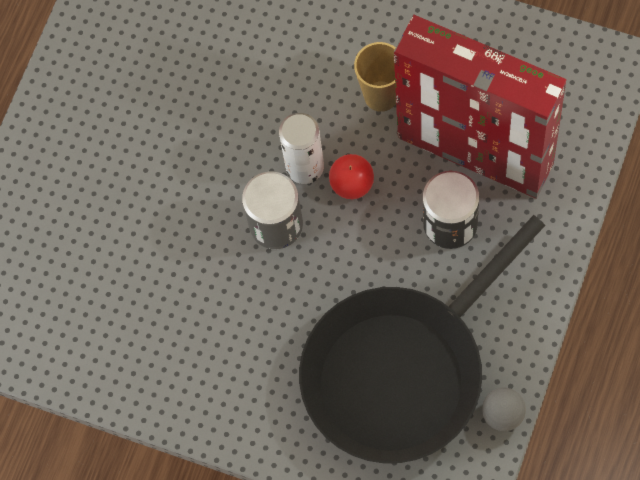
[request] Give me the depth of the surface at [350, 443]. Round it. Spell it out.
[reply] two hundred sixty centimetres
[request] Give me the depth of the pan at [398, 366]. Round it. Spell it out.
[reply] two hundred sixty-five centimetres
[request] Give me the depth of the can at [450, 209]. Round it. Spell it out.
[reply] two hundred sixty-one centimetres
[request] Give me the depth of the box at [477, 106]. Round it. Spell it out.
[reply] two hundred fifty-three centimetres
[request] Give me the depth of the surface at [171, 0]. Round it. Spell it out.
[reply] two hundred eighty-six centimetres
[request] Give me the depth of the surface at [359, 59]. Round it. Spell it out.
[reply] two hundred seventy centimetres
